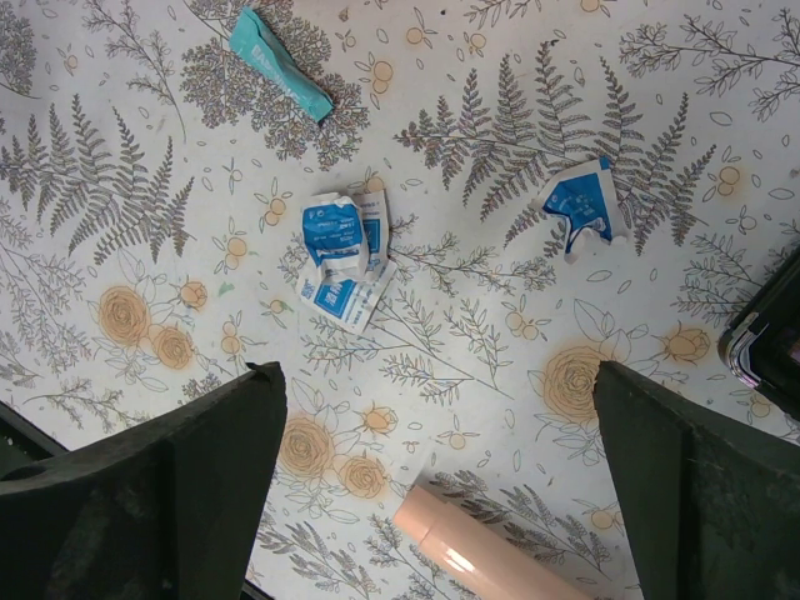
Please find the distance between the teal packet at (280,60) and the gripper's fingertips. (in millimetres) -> 222 millimetres.
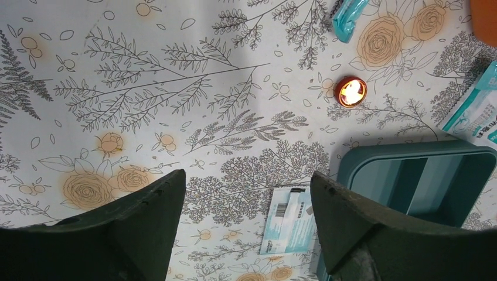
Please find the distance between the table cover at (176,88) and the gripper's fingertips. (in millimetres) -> 93 millimetres.
